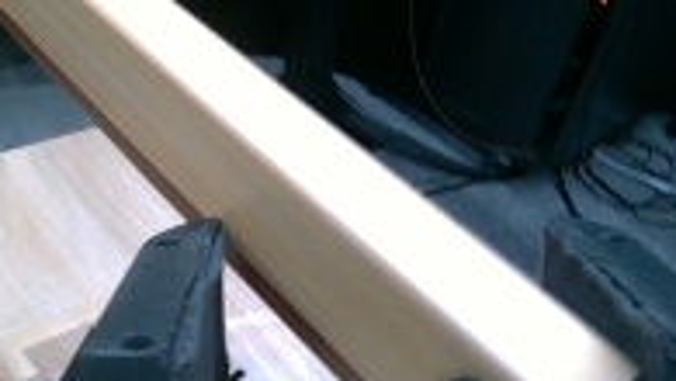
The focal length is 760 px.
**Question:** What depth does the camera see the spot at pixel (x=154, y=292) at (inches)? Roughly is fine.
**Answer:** 3 in

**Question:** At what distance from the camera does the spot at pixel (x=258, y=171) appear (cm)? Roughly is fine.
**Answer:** 9 cm

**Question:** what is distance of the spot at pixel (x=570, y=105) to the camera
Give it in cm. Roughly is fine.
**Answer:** 167 cm

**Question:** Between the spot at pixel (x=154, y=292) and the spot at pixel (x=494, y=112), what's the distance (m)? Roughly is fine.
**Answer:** 1.63 m

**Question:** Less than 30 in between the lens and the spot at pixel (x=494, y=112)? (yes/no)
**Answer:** no

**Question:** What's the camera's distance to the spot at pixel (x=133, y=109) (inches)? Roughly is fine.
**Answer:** 5 in

